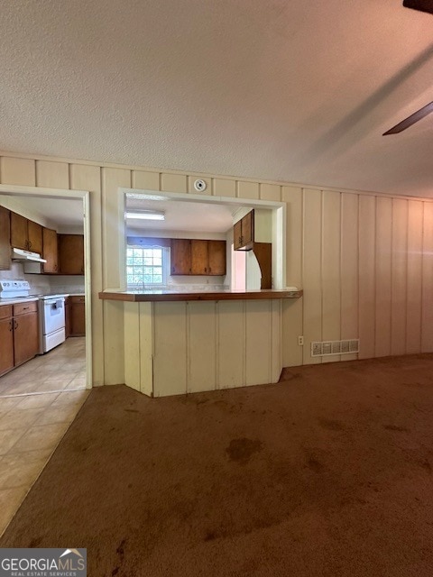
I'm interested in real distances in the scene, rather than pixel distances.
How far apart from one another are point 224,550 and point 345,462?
2.90ft

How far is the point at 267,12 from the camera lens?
3.43 feet

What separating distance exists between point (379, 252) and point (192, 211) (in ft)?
9.76

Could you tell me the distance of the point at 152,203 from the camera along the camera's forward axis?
3545 mm

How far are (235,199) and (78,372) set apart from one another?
2959 millimetres

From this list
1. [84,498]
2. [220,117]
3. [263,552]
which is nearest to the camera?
[263,552]

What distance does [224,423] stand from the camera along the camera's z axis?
5.83 feet

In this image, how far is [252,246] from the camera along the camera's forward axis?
3070 mm

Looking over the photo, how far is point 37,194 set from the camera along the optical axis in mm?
2271

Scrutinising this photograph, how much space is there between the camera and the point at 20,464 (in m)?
1.40

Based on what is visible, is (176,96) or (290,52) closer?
(290,52)

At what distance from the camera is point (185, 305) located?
7.29 feet

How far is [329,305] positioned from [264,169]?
6.36 feet

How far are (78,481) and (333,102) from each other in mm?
2845

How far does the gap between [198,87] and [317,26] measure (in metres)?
0.71

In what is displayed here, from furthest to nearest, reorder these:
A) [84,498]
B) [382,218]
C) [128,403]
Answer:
[382,218] > [128,403] > [84,498]

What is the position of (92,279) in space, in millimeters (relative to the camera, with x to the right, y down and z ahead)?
(-1328, -92, 2414)

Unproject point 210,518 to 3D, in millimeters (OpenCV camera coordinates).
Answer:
(-27, 1070, 1047)

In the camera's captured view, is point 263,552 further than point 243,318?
No

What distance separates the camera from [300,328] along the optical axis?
117 inches

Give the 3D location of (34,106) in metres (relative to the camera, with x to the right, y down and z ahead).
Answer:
(-1.29, -1.29, 1.60)

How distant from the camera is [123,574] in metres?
0.84

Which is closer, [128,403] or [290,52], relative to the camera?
[290,52]
